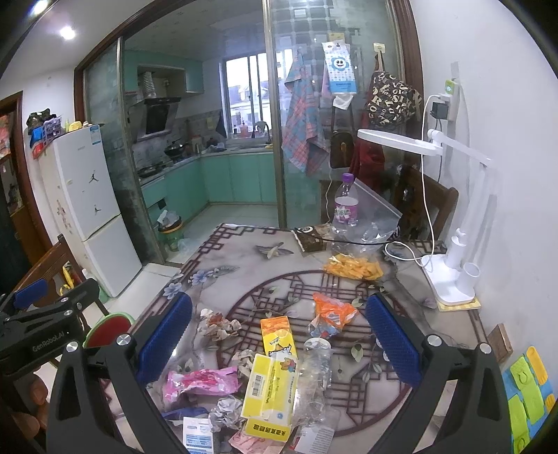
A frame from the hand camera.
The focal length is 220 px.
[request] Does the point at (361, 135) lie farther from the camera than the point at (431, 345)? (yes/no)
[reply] Yes
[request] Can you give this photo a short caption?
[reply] Cluttered table in front of a green kitchen
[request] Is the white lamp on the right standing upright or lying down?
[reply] The white lamp is standing upright on the table.
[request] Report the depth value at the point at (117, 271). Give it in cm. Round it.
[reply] ~149 cm
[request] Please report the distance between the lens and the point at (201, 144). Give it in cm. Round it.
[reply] ~288 cm
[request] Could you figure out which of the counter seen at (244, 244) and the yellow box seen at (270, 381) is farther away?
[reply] The counter
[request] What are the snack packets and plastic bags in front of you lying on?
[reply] A patterned dining table
